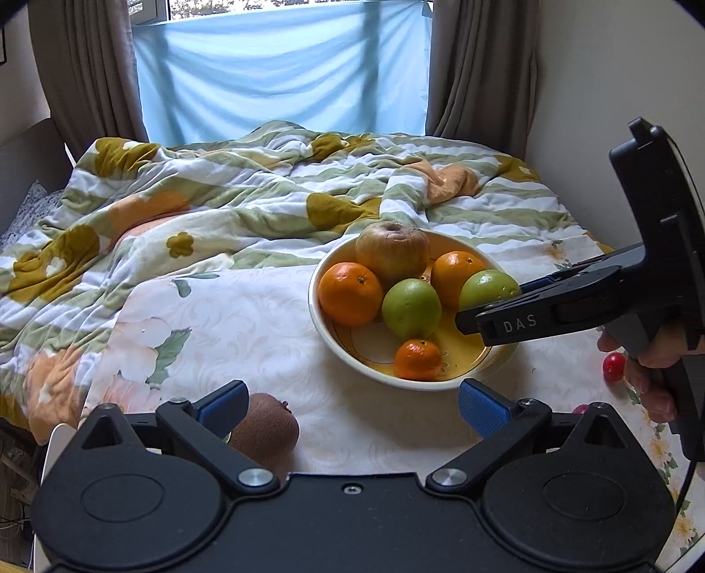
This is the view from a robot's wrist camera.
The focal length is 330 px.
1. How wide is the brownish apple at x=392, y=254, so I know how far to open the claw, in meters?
Around 0.067 m, I'd say.
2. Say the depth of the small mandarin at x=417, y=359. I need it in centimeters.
Close to 23.7 cm.
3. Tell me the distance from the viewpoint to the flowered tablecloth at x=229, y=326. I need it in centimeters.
That's 30.1 cm.
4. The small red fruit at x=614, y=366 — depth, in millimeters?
That's 246 mm.
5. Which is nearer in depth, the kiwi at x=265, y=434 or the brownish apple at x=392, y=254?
The kiwi is closer to the camera.
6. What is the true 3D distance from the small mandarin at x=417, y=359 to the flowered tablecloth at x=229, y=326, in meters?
My estimate is 0.179 m.
